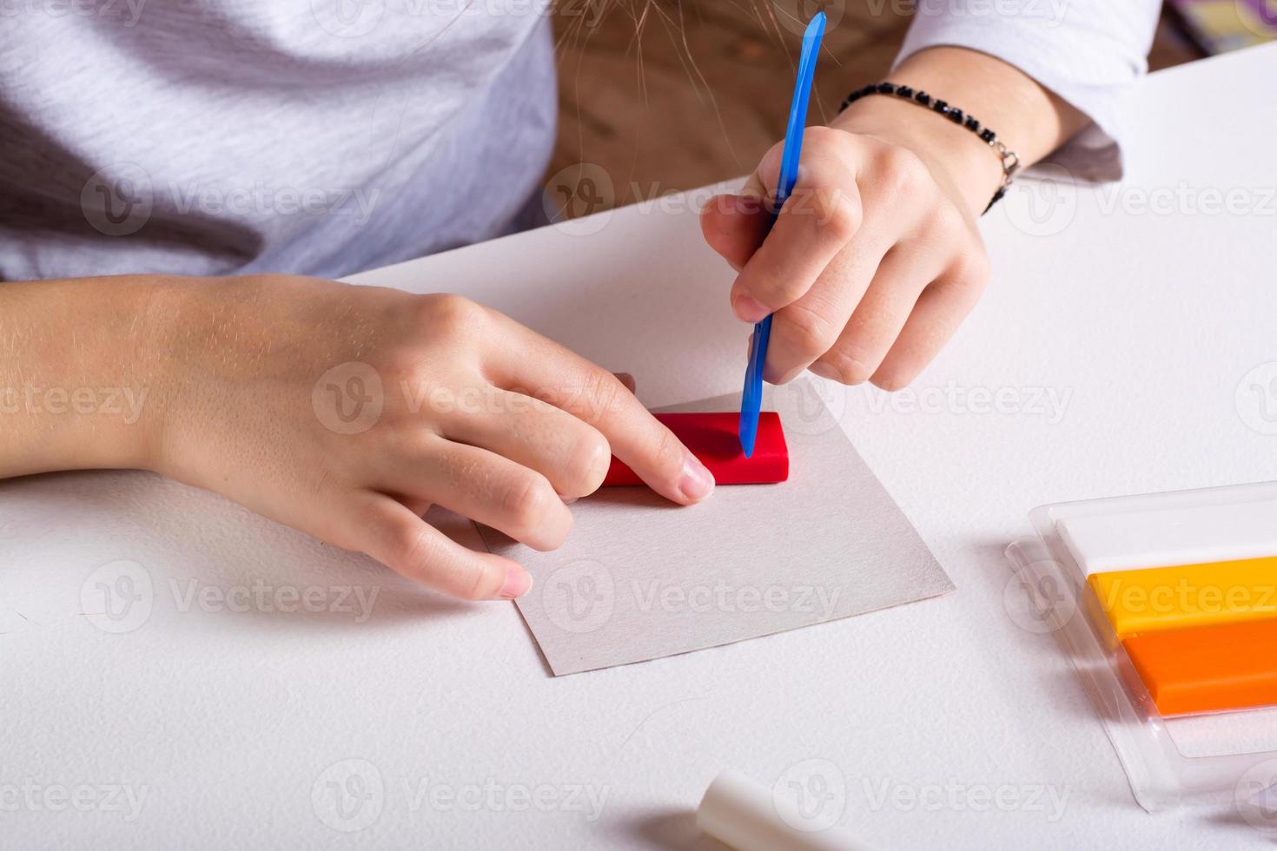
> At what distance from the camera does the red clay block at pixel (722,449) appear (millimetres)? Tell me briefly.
Roughly 459 millimeters.
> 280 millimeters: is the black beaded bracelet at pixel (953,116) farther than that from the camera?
Yes
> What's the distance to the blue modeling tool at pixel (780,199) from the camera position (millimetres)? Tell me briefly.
Maybe 448 millimeters.
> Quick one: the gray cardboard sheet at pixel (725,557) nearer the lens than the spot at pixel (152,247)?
Yes
